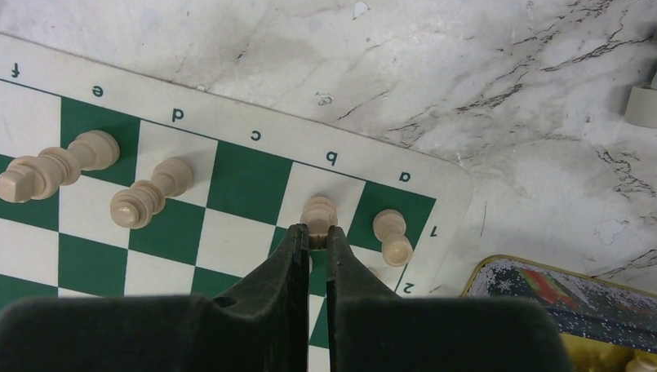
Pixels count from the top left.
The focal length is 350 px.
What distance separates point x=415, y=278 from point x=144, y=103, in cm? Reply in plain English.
As the crow flies, point x=415, y=278 to point x=144, y=103 is 16.4 cm.
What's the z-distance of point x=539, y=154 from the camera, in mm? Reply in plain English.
In this image, the depth of point x=539, y=154 is roughly 171 mm.
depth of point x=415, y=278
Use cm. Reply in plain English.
The range from the camera to point x=415, y=278 is 19.6 cm.
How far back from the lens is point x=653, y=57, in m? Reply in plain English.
The distance between the lens and point x=653, y=57 is 0.154 m.
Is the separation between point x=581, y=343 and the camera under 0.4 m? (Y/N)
Y
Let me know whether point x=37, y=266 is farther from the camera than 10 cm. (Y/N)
Y
